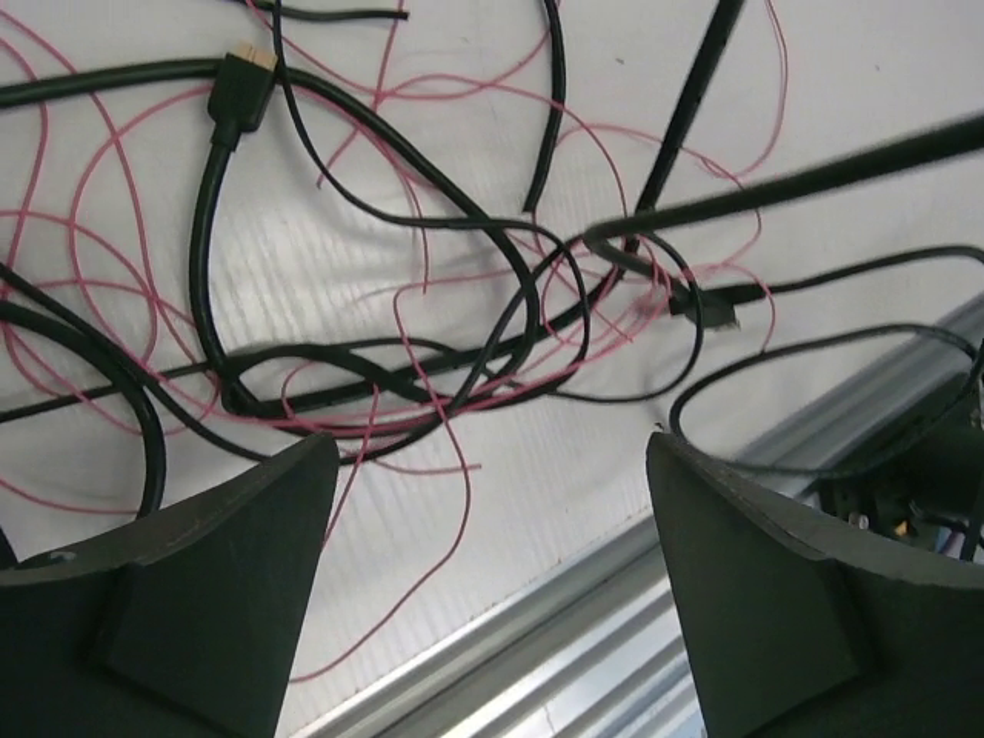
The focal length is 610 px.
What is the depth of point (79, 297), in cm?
17.5
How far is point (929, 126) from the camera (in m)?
0.41
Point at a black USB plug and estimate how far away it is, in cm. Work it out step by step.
Pixel: (248, 69)
Endpoints: (223, 146), (256, 49)
Size in pixels = √((256 − 223)² + (146 − 49)²) = 102 px
Real size ≈ 3.3 cm
Depth = focal length × real size ÷ size in pixels = 610 × 3.3 ÷ 102 = 19.7 cm
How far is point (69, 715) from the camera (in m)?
0.06
